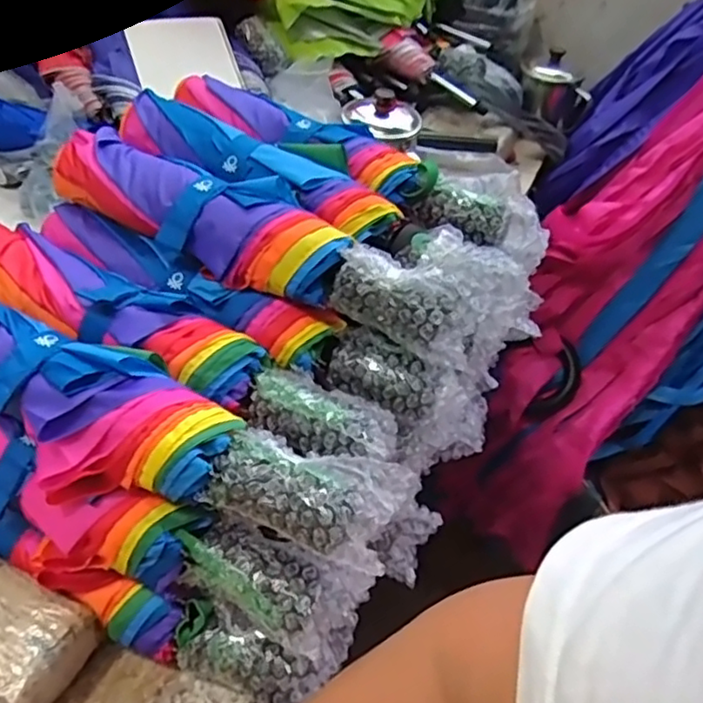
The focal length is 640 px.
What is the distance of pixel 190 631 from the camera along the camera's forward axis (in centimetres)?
35.8

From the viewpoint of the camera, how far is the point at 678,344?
0.847 meters

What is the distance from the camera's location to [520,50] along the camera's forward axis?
1004mm

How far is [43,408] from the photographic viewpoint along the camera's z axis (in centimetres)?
32.9

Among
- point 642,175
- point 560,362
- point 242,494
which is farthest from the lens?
point 560,362

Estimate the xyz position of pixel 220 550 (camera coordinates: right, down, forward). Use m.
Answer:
(-0.069, 0.104, 0.337)

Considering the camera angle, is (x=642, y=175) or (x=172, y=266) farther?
(x=642, y=175)

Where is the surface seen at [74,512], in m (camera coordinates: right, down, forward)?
(-0.148, 0.086, 0.344)

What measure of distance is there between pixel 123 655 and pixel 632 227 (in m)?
0.736

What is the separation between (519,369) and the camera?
95.4cm

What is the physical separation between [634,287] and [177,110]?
643mm

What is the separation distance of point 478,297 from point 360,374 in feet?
0.282

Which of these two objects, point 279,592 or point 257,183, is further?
point 257,183

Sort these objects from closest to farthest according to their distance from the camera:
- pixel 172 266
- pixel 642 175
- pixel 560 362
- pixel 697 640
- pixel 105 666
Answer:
pixel 697 640, pixel 105 666, pixel 172 266, pixel 642 175, pixel 560 362

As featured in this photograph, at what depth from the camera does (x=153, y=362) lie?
359 mm

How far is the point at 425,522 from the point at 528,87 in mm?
763

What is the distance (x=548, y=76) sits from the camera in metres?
0.935

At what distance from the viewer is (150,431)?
32.5 cm

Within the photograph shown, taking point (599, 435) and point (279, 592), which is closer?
point (279, 592)

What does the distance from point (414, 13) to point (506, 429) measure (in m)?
0.602

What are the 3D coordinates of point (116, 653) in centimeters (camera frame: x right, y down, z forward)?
(-14.0, 18.0, 38.3)

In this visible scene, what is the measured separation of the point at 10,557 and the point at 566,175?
0.847 m

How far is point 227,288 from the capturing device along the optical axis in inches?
16.12
